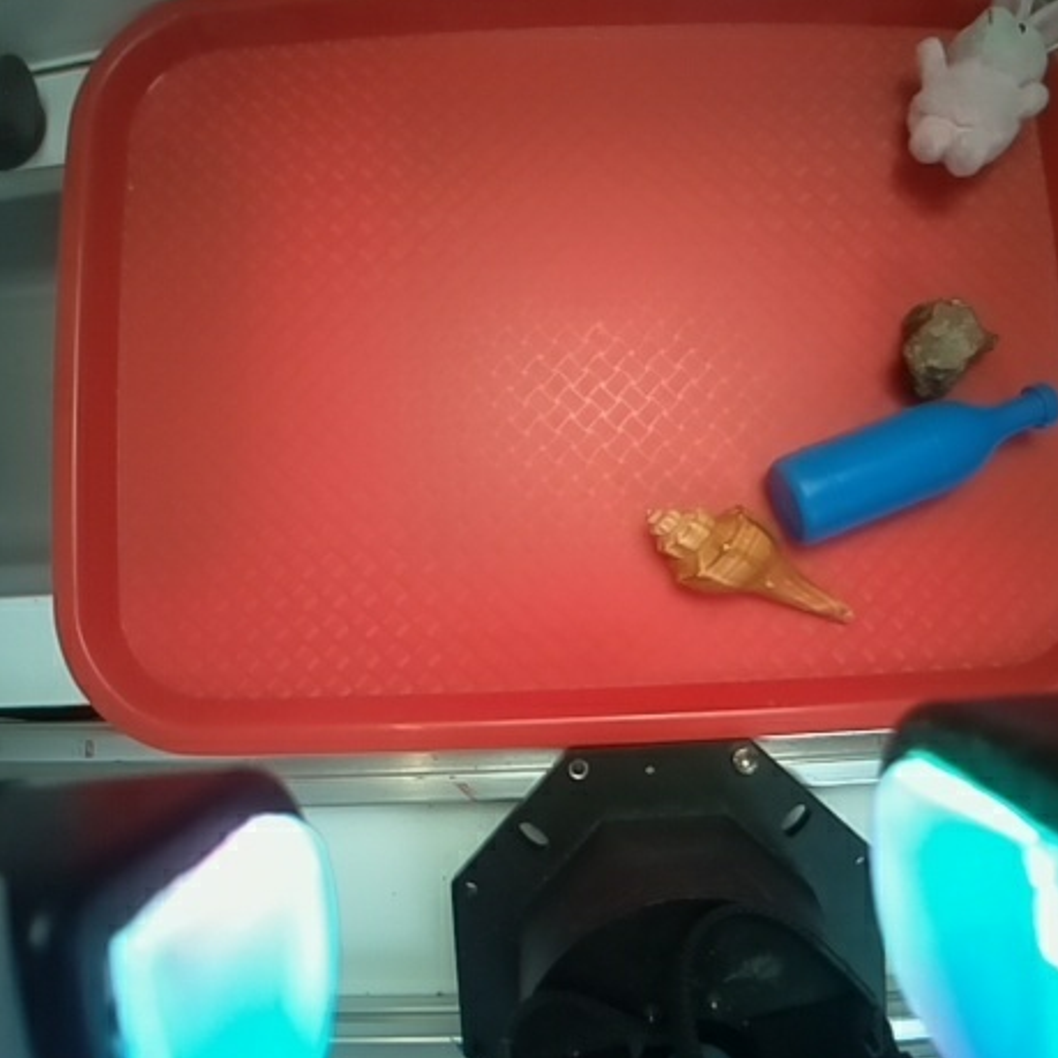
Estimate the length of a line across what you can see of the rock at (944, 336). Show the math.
Physical size: about 3.3 cm
Edges: (906, 376), (972, 309)
Size in the image = sqrt((972 - 906)^2 + (376 - 309)^2) = 94 px
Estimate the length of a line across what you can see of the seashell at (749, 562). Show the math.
Physical size: about 2.8 cm
Edges: (743, 594), (759, 520)
Size in the image = sqrt((759 - 743)^2 + (594 - 520)^2) = 76 px
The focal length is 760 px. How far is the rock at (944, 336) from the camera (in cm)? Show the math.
Distance = focal length * physical size / size in the image = 760 * 3.3 / 94 = 26.7 cm
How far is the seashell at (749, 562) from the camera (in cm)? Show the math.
Distance = focal length * physical size / size in the image = 760 * 2.8 / 76 = 28.0 cm
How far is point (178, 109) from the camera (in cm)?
30.2
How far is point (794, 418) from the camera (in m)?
0.297
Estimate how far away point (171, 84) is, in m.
0.304
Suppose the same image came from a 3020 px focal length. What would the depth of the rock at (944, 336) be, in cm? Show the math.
Distance = focal length * physical size / size in the image = 3020 * 3.3 / 94 = 106.0 cm
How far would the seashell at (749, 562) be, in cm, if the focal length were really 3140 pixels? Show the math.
Distance = focal length * physical size / size in the image = 3140 * 2.8 / 76 = 115.7 cm
